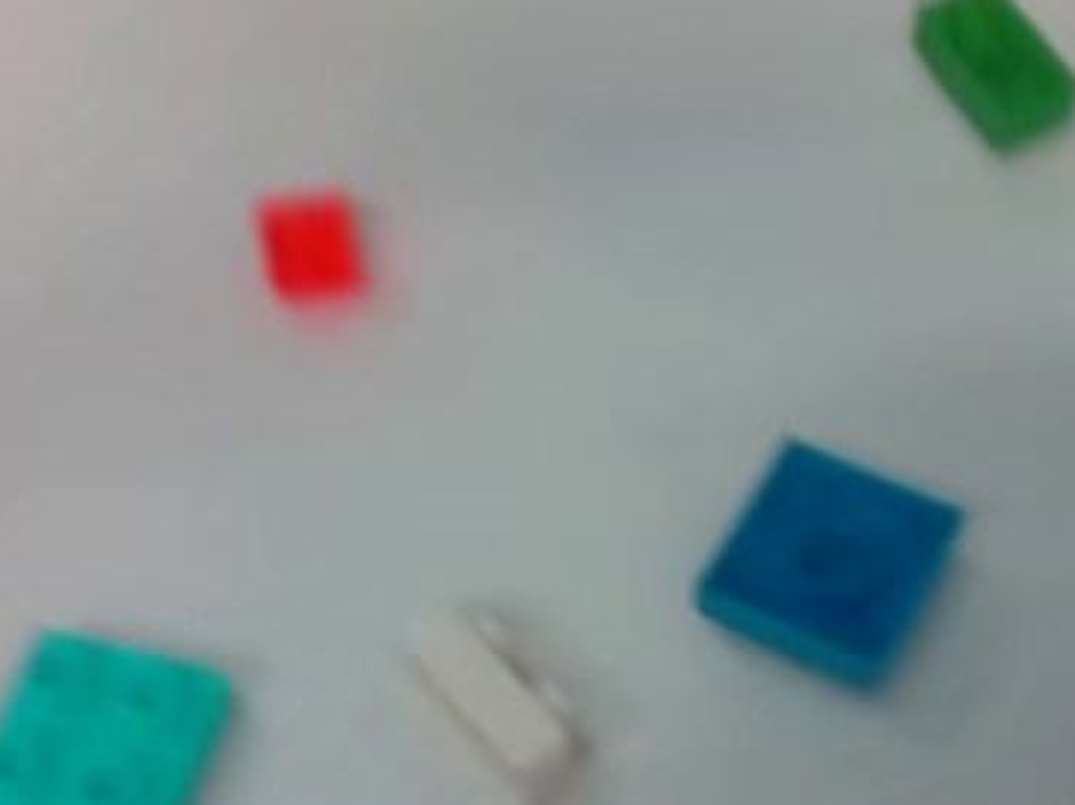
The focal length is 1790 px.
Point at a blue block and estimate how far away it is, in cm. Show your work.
Location: (836, 554)
Edges: (740, 520), (922, 606)
Size in the image = sqrt((922 - 740)^2 + (606 - 520)^2) = 201 px
Actual size: about 3.0 cm
Distance = focal length * actual size / size in the image = 1790 * 3.0 / 201 = 26.7 cm
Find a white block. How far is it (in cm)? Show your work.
Location: (481, 682)
Edges: (427, 613), (567, 777)
Size in the image = sqrt((567 - 427)^2 + (777 - 613)^2) = 216 px
Actual size: about 3.4 cm
Distance = focal length * actual size / size in the image = 1790 * 3.4 / 216 = 28.2 cm
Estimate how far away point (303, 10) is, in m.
0.344
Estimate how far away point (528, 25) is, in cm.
33.9
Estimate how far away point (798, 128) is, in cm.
32.3
